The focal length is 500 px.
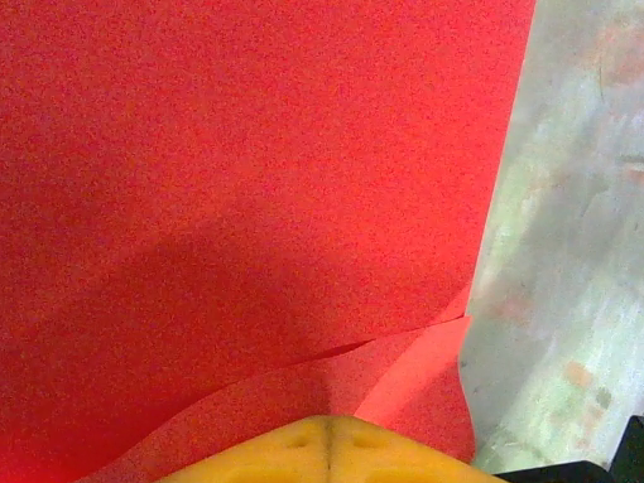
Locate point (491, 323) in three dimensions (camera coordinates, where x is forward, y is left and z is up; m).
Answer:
(0.141, -0.049, -0.024)

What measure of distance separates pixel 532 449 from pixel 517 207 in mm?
127

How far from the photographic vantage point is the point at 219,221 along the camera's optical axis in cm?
6.5

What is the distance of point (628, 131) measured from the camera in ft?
0.643

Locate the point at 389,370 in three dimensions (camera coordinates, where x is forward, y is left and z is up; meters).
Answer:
(0.102, -0.014, -0.027)

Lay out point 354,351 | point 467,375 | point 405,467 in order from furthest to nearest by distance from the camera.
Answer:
1. point 467,375
2. point 354,351
3. point 405,467

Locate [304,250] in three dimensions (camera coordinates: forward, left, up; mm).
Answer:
(78, 3, -1)

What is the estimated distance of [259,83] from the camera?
0.065 metres

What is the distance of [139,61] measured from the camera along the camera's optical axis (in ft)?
0.174

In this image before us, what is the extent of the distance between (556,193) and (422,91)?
86 millimetres

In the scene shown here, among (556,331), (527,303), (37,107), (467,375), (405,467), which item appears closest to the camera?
(37,107)

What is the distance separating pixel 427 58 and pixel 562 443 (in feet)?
0.759

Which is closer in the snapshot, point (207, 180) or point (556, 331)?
point (207, 180)

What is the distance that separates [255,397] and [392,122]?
0.166 ft

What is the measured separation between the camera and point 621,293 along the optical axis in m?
0.259

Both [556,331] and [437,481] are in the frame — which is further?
[556,331]

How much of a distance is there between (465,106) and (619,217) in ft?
0.512

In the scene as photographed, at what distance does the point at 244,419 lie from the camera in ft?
0.252

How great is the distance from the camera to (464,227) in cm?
11.1

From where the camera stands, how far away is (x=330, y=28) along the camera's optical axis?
2.77 inches

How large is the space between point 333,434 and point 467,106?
0.224ft

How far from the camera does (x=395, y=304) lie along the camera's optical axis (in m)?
0.098

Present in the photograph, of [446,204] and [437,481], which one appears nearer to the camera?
[437,481]
